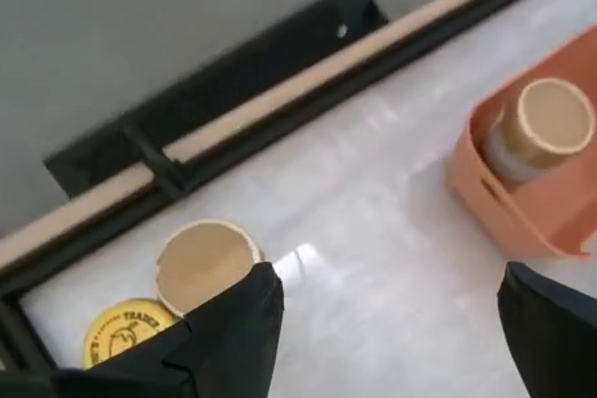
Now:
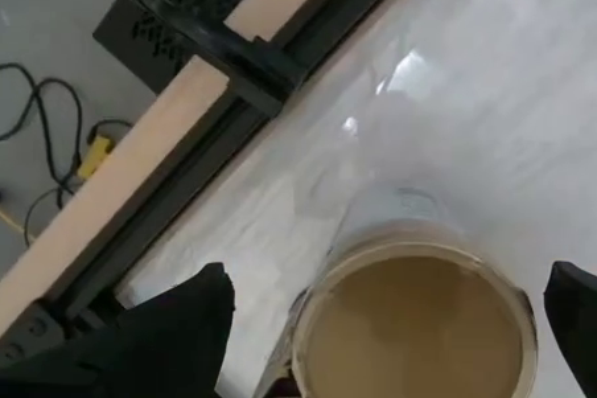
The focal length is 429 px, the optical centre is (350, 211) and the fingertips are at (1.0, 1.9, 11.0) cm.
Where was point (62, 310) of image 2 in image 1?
out of view
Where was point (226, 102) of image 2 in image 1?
[150, 186]
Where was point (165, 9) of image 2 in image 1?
[135, 134]
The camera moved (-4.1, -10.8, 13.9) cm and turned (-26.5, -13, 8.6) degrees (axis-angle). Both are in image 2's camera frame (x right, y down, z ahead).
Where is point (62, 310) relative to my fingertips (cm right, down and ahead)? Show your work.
In image 1: out of view, so can't triangulate
Depth by eye: about 21.0 cm
Right of the camera = (x - centre x) * depth / focal length = (62 - 350) * 21.0 / 429 = -14.1 cm
Down from the camera = (y - centre y) * depth / focal length = (310 - 211) * 21.0 / 429 = 4.8 cm
From the fingertips = (right, down, depth) - fingertips = (-14.1, 4.8, 21.0) - (1.0, 1.9, 11.0) = (-15.1, 2.9, 10.0) cm
Between the fingers? no
